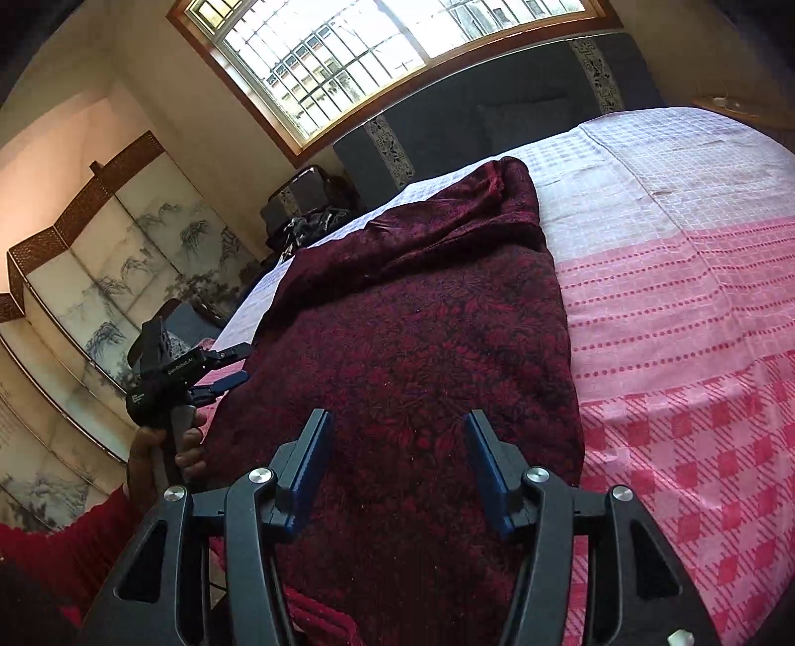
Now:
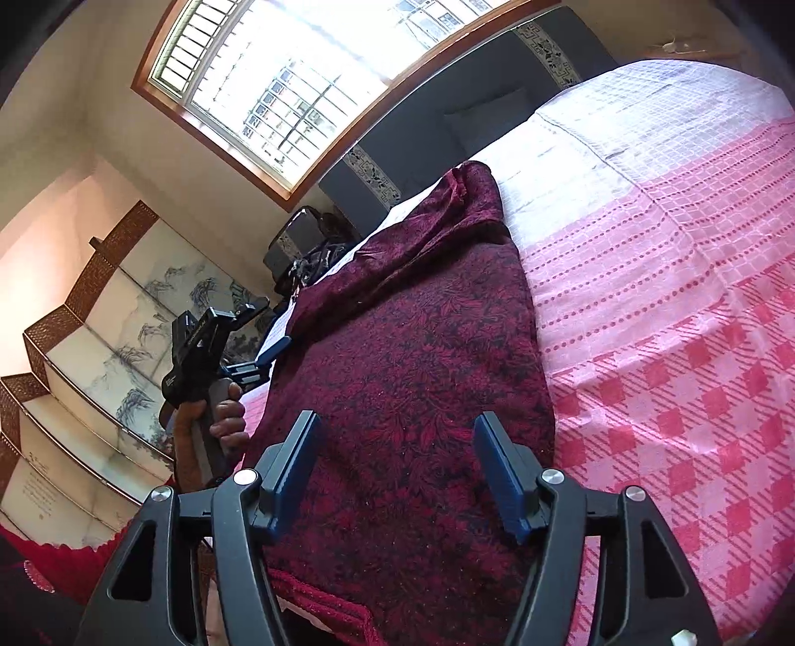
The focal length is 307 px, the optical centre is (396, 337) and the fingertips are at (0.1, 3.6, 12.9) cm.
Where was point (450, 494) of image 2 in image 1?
[465, 515]
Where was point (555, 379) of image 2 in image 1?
[584, 409]
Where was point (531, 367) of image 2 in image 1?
[569, 394]
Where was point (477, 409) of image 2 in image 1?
[504, 426]
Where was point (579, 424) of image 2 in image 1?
[604, 460]
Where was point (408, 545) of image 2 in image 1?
[410, 561]
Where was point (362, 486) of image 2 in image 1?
[358, 485]
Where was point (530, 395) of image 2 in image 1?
[565, 424]
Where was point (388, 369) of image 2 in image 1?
[397, 359]
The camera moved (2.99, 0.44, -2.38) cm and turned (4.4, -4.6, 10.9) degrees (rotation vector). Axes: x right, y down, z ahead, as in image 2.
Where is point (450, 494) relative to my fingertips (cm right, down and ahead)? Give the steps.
In image 1: (465, 515)
Lens distortion: too large to triangulate
Depth by eye ≈ 13.4 cm
Right of the camera ≈ 2.7 cm
Down from the camera ≈ 7.7 cm
Offset = (right, down, depth) − fingertips = (2.7, 7.7, 13.4) − (0.1, 3.6, 12.9) = (2.6, 4.1, 0.5) cm
Between the fingers? no
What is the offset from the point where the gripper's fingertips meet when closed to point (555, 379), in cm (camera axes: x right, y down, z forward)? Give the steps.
In image 1: (584, 409)
Lens distortion: too large to triangulate
Depth by eye ≈ 15.1 cm
Right of the camera ≈ 8.8 cm
Down from the camera ≈ 2.3 cm
Offset = (right, down, depth) − fingertips = (8.8, 2.3, 15.1) − (0.1, 3.6, 12.9) = (8.7, -1.3, 2.2) cm
Between the fingers? no
